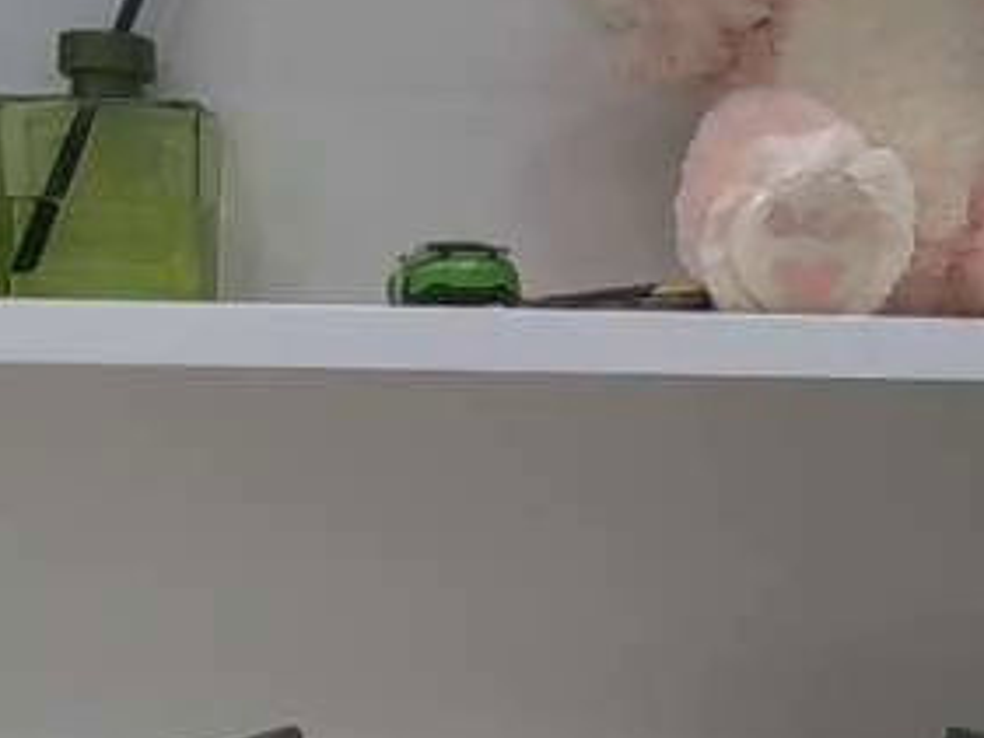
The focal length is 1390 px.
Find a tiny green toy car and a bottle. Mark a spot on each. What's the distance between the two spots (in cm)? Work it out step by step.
Tiny green toy car: at (453, 271), depth: about 45.1 cm
Bottle: at (134, 229), depth: about 58.2 cm
Offset across the image: about 14.8 cm
Depth offset = 58.2 - 45.1 = 13.1 cm
Distance = sqrt(offset across the image^2 + depth offset^2) = sqrt(14.8^2 + 13.1^2) = 19.8 cm
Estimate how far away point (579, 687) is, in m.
0.643
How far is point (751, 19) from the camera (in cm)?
52.5
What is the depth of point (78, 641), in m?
0.631
